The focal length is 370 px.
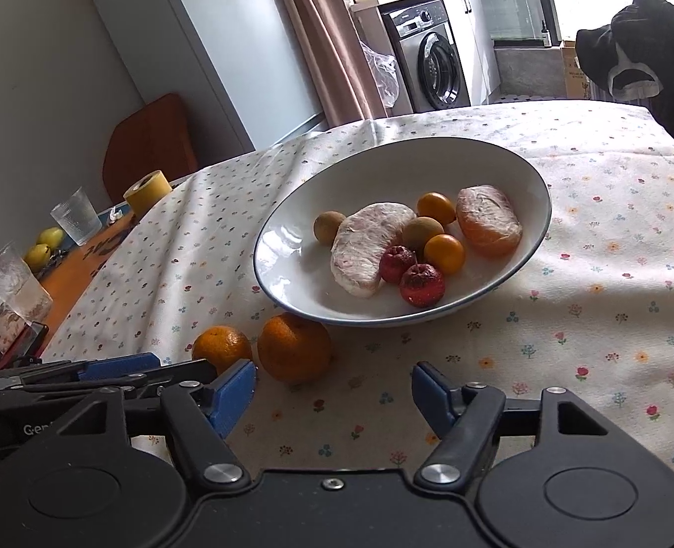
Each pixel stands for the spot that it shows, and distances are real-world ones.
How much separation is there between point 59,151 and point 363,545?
1.475 metres

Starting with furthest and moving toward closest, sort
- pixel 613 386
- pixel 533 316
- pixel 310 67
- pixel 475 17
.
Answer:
1. pixel 475 17
2. pixel 310 67
3. pixel 533 316
4. pixel 613 386

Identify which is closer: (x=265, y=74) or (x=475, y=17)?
(x=265, y=74)

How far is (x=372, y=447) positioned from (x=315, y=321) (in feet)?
0.249

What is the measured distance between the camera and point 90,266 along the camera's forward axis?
0.512 m

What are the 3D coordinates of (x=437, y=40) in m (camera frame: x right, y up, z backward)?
(0.521, 1.202, -1.585)

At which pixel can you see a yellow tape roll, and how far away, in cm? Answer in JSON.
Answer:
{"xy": [147, 192], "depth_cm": 54.4}

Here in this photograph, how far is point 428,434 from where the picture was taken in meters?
0.163

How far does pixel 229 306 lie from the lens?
0.944 feet

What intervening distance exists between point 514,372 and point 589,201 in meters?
0.162

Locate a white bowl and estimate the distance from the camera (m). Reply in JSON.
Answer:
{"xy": [283, 229], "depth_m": 0.294}

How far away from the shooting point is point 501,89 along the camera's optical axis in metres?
2.334

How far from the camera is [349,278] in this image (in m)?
0.235

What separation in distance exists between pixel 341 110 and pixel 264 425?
122.1 centimetres

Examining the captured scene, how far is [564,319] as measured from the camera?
17.7 cm

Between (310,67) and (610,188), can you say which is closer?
(610,188)

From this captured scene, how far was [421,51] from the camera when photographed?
4.948ft

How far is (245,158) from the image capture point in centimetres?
57.7

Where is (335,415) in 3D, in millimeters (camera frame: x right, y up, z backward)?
(-1, -76, -189)
